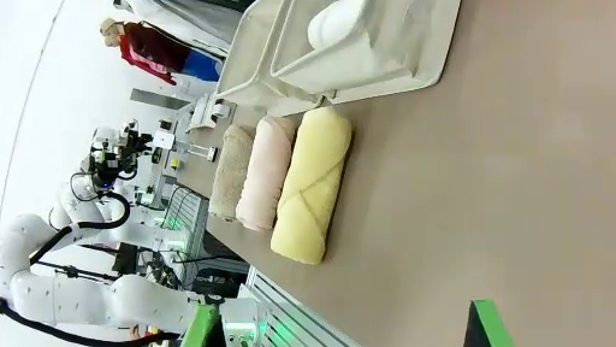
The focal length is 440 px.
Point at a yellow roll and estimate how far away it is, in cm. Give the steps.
Location: (309, 184)
Edge pixels: (293, 261), (331, 107)
Apparent size = √((331 - 293)² + (261 - 107)²) = 159 px
Physical size ≈ 22.0 cm
Distance = focal length × physical size / apparent size = 440 × 22.0 / 159 = 60.9 cm
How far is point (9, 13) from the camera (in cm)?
351.6
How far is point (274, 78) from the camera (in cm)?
71.0
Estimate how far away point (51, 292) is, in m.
0.825
